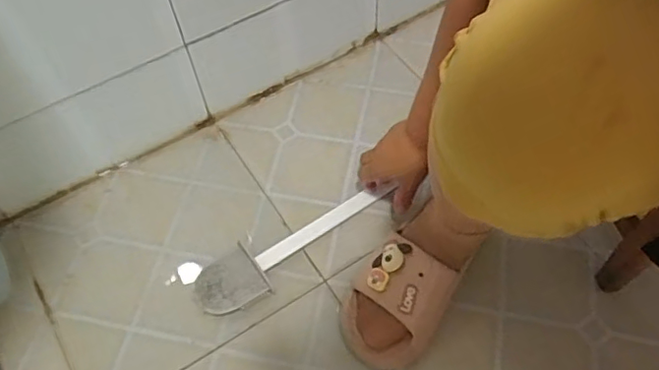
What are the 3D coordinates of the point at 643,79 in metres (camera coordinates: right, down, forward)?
(0.129, -0.043, 0.226)

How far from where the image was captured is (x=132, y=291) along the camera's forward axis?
2.189ft

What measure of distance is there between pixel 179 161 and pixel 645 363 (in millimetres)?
623

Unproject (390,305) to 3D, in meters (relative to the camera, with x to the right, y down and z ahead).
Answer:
(0.067, 0.131, 0.600)

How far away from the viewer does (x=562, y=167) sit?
264 mm

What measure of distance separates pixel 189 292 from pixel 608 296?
1.622ft

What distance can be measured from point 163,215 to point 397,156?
0.31m

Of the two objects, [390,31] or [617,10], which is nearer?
[617,10]

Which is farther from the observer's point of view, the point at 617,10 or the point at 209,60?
the point at 209,60

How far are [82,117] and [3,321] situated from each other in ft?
0.84

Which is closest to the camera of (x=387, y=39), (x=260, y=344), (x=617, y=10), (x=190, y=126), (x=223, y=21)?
(x=617, y=10)

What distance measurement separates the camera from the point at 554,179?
0.27m

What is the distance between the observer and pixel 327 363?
2.049ft

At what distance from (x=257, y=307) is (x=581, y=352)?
1.224 ft

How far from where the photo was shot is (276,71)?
0.81 meters

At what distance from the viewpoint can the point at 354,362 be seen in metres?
0.62

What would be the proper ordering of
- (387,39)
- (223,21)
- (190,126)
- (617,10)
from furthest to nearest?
(387,39) > (190,126) > (223,21) > (617,10)

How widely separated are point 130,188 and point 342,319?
0.33 meters

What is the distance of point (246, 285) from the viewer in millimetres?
651

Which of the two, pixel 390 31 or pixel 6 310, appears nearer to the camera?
pixel 6 310

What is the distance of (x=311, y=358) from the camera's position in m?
0.63

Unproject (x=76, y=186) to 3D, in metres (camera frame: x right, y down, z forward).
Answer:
(-0.338, 0.002, 0.736)

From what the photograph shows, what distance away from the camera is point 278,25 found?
749 millimetres
